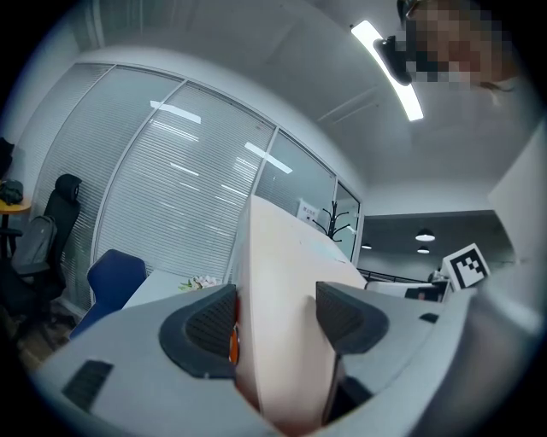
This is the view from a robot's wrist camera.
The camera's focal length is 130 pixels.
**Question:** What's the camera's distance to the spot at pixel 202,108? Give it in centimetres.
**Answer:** 82.8 centimetres

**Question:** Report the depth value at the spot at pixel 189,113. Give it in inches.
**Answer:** 30.6 inches

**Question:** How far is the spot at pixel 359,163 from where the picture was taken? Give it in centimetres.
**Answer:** 213.9 centimetres

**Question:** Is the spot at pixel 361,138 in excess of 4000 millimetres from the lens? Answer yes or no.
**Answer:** no

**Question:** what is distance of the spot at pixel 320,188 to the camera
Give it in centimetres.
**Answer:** 153.1 centimetres

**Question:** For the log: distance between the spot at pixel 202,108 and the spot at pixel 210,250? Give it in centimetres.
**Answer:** 121.8 centimetres

